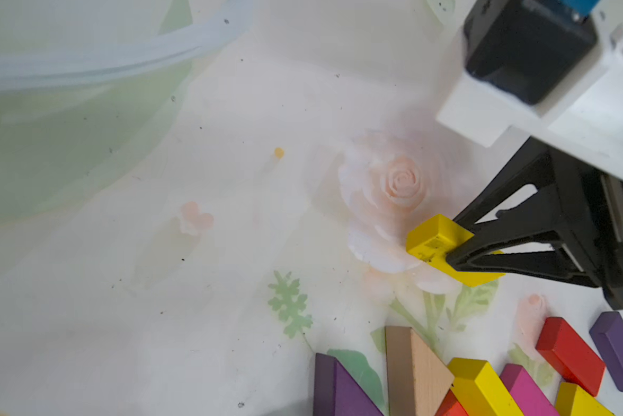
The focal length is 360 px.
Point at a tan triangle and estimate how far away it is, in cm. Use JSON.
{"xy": [419, 375], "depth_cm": 20.0}
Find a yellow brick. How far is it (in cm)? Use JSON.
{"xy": [482, 395], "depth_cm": 20.3}
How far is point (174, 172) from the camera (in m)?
0.187
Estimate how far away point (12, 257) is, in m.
0.153
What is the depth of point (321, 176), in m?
0.224
